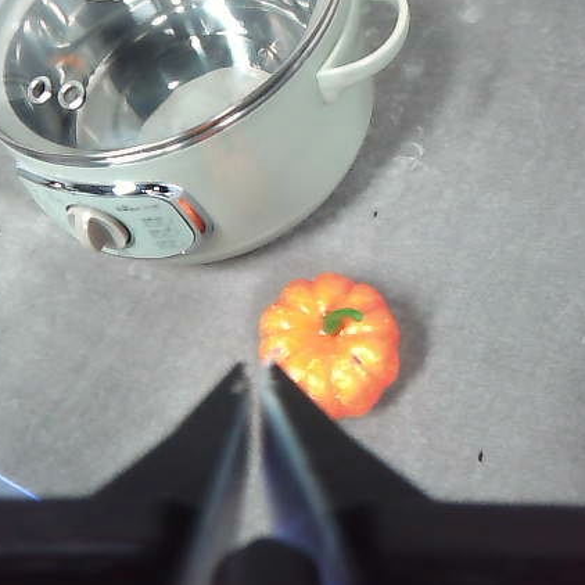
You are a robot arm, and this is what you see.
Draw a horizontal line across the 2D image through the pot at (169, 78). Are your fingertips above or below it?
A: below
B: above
A: below
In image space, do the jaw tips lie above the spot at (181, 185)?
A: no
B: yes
A: no
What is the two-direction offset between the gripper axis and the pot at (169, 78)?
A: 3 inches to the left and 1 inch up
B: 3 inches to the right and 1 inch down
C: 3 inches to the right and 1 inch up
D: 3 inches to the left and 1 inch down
A: 3 inches to the left and 1 inch up
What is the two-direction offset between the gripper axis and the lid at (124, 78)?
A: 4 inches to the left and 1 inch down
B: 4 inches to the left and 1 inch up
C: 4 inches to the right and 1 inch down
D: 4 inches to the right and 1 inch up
B: 4 inches to the left and 1 inch up
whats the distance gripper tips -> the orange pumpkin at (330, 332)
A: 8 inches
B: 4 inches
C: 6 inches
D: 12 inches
A: 8 inches
